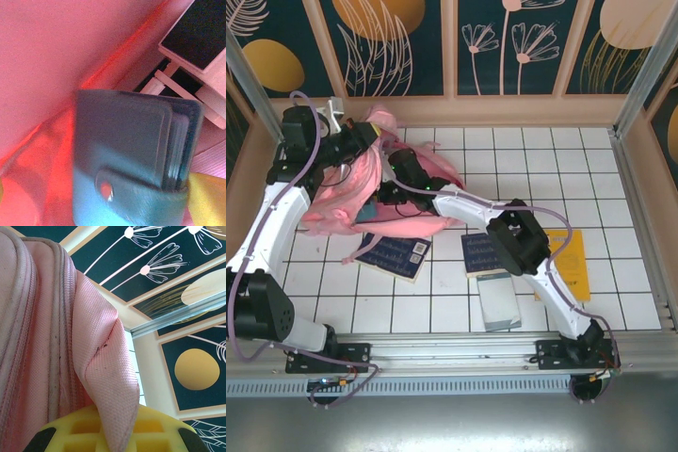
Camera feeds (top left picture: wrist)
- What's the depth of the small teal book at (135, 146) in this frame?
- Looks like 7.8 centimeters.
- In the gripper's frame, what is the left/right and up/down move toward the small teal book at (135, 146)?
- Slide 1.8 centimeters right and 2.6 centimeters up.
